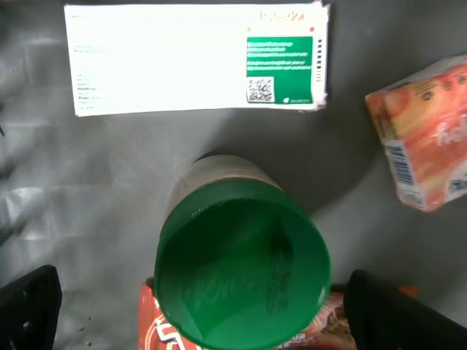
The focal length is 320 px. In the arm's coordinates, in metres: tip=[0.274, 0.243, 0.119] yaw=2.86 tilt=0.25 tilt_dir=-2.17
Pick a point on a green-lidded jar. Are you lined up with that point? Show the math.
Green-lidded jar: at (242, 262)
Spot straight below the gripper: (200, 279)
Error right in the picture ≈ 0.014 m
Error up in the picture ≈ 0.005 m
Picture right, in the arm's axes = (cos(yaw), sin(yaw)) = (cos(2.86), sin(2.86)) = (-0.961, 0.278)
Picture up, in the arm's axes = (-sin(yaw), cos(yaw)) = (-0.278, -0.961)
Move = error right × picture right + error up × picture up = 0.014 × (-0.961, 0.278) + 0.005 × (-0.278, -0.961) = (-0.015, -0.001) m
Goal = tip + move = (0.274, 0.243) + (-0.015, -0.001) = (0.259, 0.242) m
Distance to move = √((-0.015)² + (-0.001)²) = 0.015 m
Lined up (within 0.02 m)? 0.015 < 0.02, so yes
